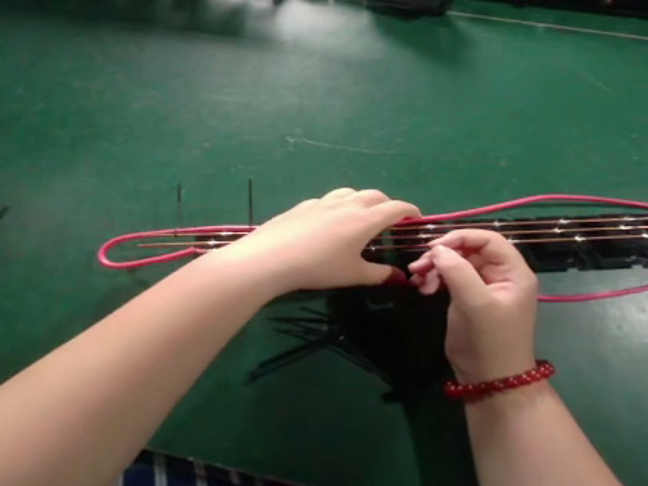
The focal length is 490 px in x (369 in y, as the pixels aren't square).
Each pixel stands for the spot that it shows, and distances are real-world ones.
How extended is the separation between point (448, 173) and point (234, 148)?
205mm

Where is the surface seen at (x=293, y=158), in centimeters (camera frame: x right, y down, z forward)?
(-2.9, -10.6, 45.0)

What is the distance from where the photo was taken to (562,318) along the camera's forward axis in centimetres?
39.9

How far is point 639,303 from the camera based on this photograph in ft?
1.32

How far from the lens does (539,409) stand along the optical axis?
1.041 feet

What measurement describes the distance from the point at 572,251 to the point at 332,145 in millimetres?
236

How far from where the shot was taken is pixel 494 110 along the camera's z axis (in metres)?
0.47

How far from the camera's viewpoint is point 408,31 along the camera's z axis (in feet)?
1.70

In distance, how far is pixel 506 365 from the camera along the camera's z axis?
0.32 m

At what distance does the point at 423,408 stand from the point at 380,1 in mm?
546

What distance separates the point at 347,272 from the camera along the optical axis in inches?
12.75

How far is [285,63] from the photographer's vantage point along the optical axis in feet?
1.64

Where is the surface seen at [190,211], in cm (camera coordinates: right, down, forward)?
(-11.7, -3.8, 43.3)

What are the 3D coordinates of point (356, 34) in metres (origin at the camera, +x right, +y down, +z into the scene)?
(0.037, -0.319, 0.515)

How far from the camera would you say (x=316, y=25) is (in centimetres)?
52.5

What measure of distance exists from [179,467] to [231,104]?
0.42 m
